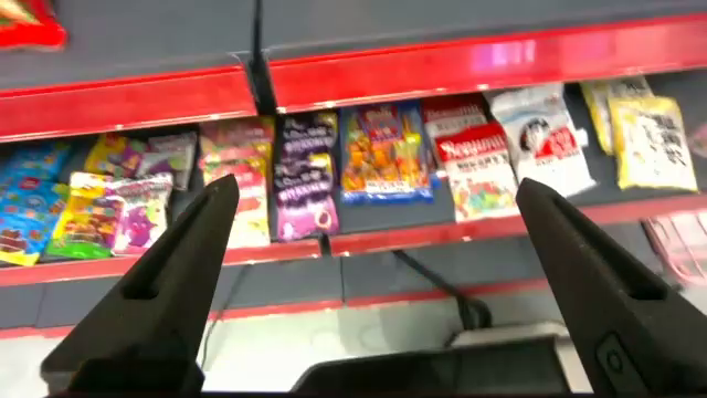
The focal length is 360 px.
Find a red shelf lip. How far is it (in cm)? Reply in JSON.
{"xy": [568, 54], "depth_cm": 26.9}
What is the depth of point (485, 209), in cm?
63.4
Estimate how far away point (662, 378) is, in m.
0.069
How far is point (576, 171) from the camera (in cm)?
63.9
